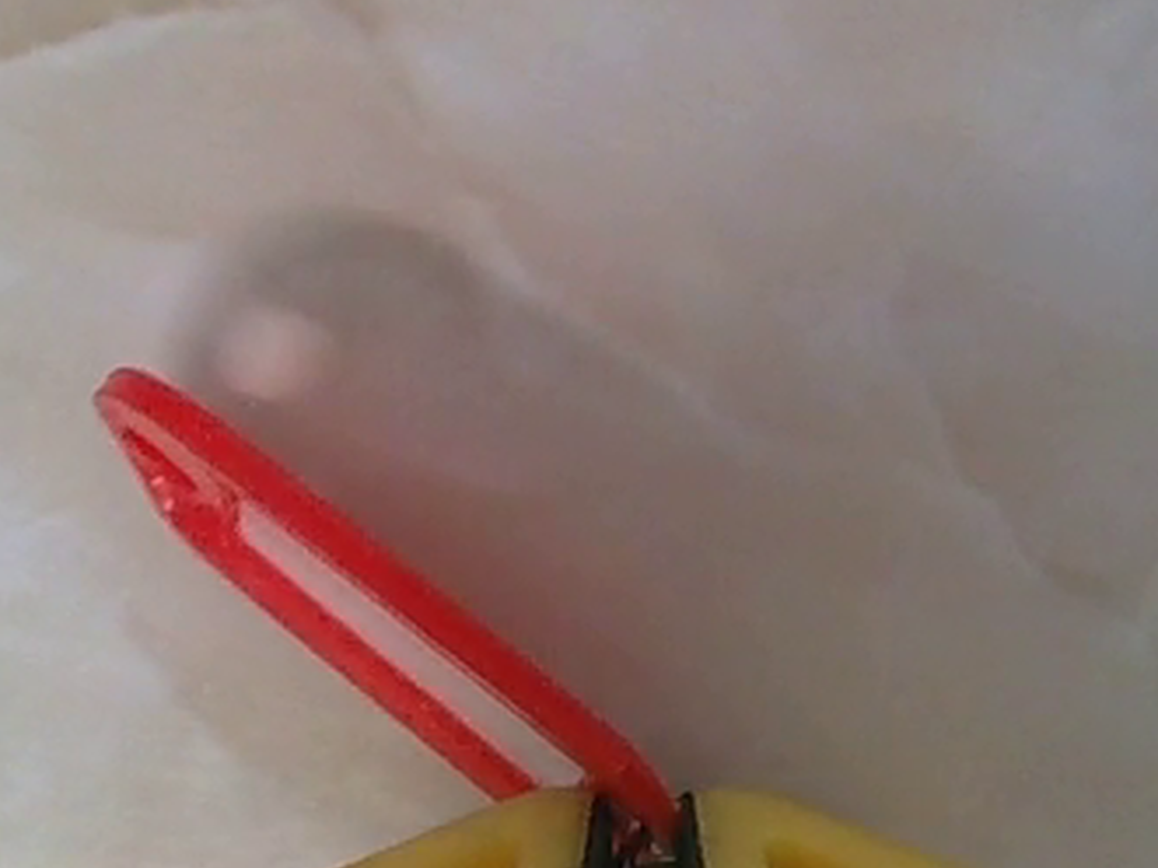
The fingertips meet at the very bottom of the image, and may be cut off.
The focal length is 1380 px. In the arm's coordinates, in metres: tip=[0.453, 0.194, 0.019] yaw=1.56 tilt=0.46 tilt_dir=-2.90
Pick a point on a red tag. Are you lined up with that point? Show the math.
Red tag: pixel (341, 593)
Going straight down, the gripper lands at: (651, 853)
Offset right in the picture ≈ -0.023 m
Offset up in the picture ≈ 0.017 m
Picture right, in the arm's axes = (cos(yaw), sin(yaw)) = (cos(1.56), sin(1.56)) = (0.011, 1.000)
Picture up, in the arm's axes = (-sin(yaw), cos(yaw)) = (-1.000, 0.011)
Move = offset right × picture right + offset up × picture up = -0.023 × (0.011, 1.000) + 0.017 × (-1.000, 0.011) = (-0.017, -0.023) m
New position = tip + move = (0.453, 0.194) + (-0.017, -0.023) = (0.436, 0.171) m
Length of the move = √((-0.017)² + (-0.023)²) = 0.029 m
Lined up (within 0.02 m)? 0.029 ≥ 0.02, so no
